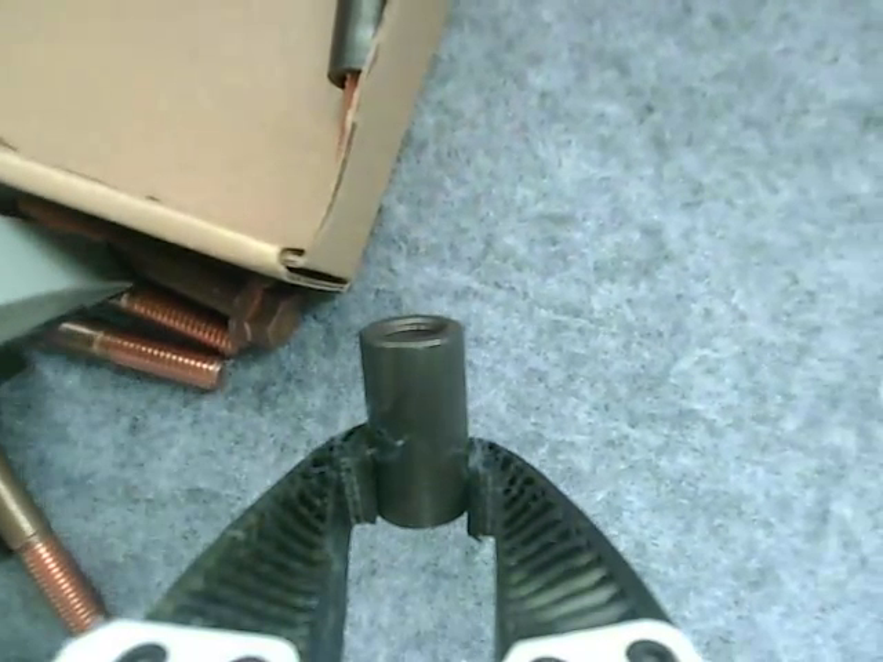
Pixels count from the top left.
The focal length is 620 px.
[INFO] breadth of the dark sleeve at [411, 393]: 1.6 centimeters
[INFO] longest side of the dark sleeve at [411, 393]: 3.6 centimeters
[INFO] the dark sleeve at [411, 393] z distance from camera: 9.7 centimeters
